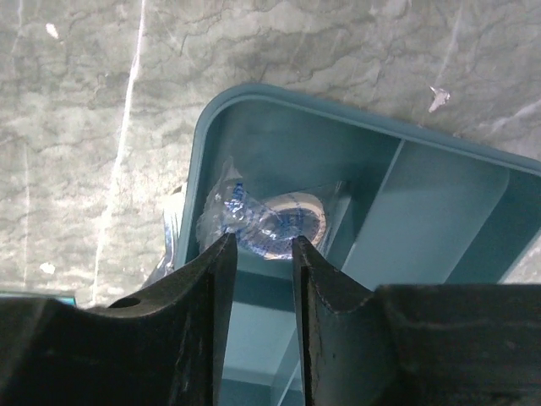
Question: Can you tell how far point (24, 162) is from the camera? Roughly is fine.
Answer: 16 centimeters.

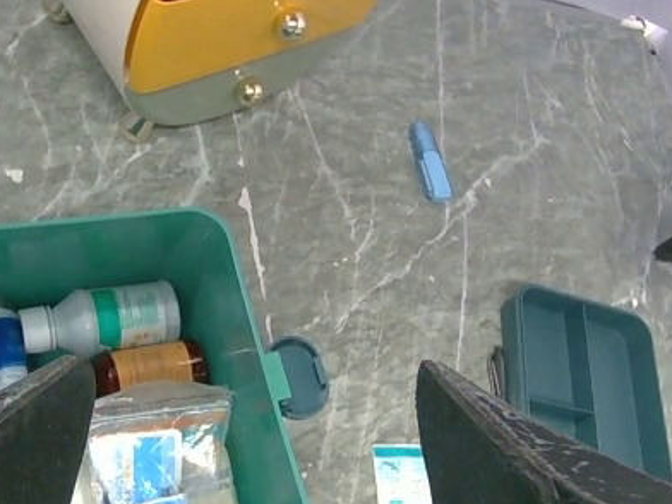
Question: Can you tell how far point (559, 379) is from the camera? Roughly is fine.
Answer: 62 centimeters.

